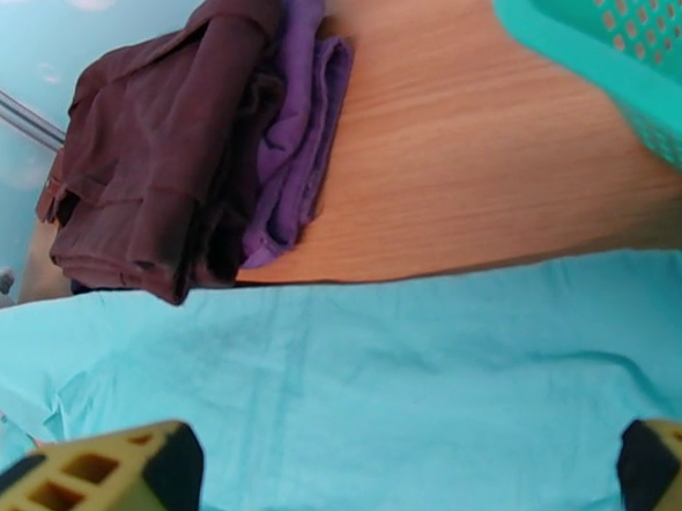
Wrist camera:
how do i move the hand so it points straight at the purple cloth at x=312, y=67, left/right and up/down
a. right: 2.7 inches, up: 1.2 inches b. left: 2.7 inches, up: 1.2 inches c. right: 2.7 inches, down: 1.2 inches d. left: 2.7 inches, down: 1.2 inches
b
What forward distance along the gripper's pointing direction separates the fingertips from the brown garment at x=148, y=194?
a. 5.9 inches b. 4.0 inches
a
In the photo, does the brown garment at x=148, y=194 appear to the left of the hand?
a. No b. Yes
b
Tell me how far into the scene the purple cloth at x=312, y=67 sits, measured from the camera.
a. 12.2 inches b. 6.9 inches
a
